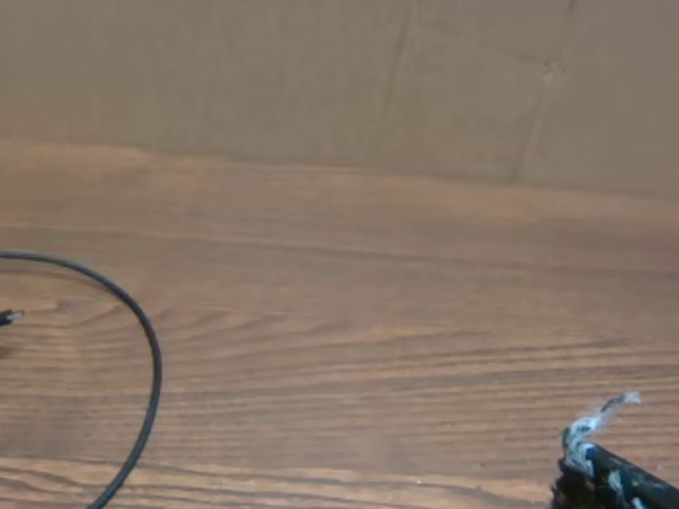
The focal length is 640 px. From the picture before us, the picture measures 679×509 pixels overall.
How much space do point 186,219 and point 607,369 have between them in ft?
1.023

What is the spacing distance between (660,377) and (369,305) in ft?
0.607

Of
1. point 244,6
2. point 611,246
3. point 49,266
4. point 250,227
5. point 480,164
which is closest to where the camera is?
point 49,266

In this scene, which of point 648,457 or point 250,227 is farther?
point 250,227

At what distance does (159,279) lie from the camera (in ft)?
1.357

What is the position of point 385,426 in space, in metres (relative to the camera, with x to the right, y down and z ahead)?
(0.023, 0.090, 0.341)

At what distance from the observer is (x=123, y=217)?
47.6 cm

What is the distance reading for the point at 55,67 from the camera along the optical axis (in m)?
0.536

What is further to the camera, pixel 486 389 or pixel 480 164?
pixel 480 164

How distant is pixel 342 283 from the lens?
17.74 inches

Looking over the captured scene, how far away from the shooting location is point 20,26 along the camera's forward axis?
514 mm

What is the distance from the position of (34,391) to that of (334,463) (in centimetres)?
15.7

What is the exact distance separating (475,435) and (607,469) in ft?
0.891

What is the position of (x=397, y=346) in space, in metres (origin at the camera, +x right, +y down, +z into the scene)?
(0.034, 0.057, 0.403)

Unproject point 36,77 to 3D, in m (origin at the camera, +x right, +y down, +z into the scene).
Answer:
(-0.273, -0.160, 0.537)

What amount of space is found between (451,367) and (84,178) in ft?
1.106

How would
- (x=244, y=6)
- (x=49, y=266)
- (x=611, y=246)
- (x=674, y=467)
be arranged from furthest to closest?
(x=611, y=246)
(x=244, y=6)
(x=49, y=266)
(x=674, y=467)

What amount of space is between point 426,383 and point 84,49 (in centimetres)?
40.6

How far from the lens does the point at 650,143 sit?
673 mm

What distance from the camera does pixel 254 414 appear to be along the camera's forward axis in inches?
12.93

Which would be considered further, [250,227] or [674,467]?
[250,227]

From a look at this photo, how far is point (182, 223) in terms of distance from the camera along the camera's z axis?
1.584 ft

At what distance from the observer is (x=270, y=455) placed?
308 mm
